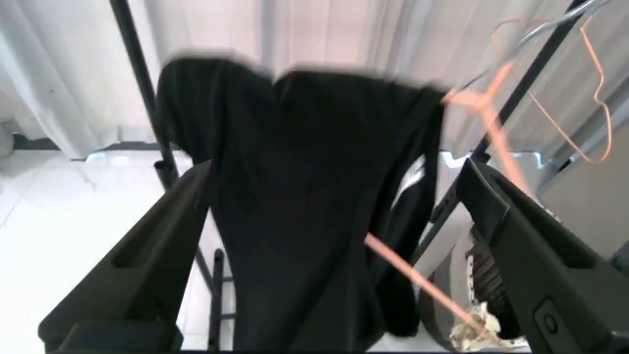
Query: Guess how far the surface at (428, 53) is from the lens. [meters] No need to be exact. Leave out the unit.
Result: 1.4
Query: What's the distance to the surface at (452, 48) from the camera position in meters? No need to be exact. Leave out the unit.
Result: 1.4
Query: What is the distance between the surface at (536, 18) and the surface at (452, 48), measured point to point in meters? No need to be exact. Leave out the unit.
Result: 0.3
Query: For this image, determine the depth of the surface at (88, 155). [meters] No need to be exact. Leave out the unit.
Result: 1.5
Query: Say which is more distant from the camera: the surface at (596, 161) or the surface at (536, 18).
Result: surface at (596, 161)
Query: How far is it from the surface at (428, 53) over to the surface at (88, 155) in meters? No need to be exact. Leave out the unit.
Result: 1.7
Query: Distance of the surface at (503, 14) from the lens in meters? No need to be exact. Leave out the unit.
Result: 1.2
